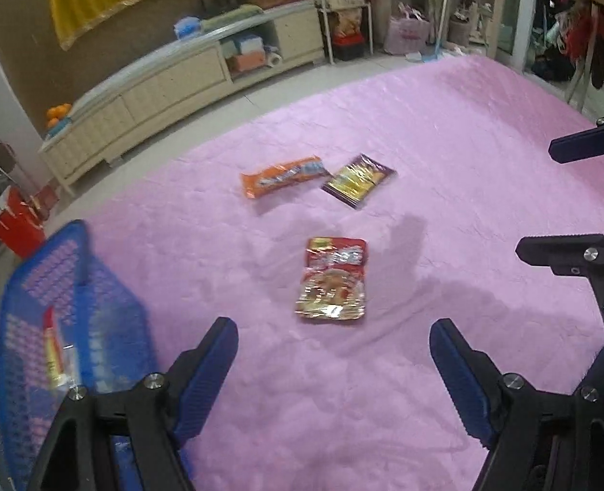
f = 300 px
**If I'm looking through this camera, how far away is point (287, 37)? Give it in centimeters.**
I'd estimate 133 cm.

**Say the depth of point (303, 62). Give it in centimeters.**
Looks like 148 cm.

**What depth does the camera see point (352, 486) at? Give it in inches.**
7 in from the camera.

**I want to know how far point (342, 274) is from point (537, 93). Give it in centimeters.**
The distance is about 57 cm.

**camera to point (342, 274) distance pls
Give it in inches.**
11 in, roughly.

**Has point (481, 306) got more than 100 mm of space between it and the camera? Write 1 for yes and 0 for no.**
1

